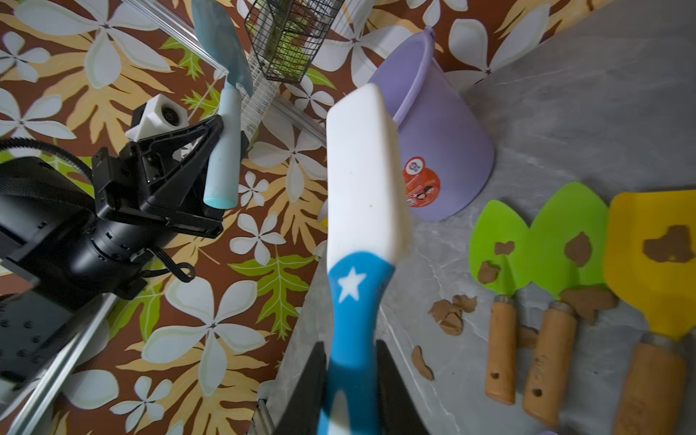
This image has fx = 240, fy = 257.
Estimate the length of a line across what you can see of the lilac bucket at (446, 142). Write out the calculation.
Physical size ≈ 23.9 cm
Edges: (389, 55), (466, 205)
Apparent size = √((466 − 389)² + (205 − 55)²) = 169 px
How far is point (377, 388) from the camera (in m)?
0.076
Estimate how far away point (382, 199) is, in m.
0.099
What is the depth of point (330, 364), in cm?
7.9
